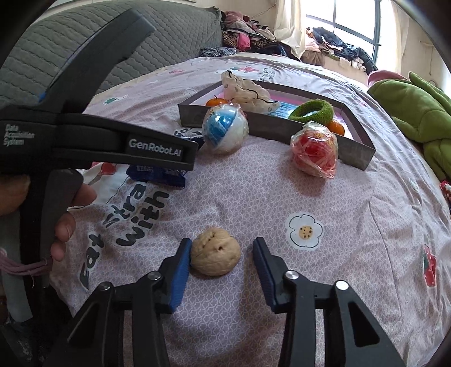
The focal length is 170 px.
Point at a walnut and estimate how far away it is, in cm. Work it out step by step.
Location: (216, 251)
Edge pixels: (196, 271), (232, 235)
Span in the image = √((232 - 196)² + (271 - 235)²) = 51 px
Physical span ≈ 3.3 cm
Depth = focal length × physical span / span in the image = 170 × 3.3 / 51 = 11.0 cm
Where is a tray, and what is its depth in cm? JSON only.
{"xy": [347, 154], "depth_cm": 18.6}
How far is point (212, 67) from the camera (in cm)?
56.6
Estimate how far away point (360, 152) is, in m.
0.175
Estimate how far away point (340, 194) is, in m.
0.150
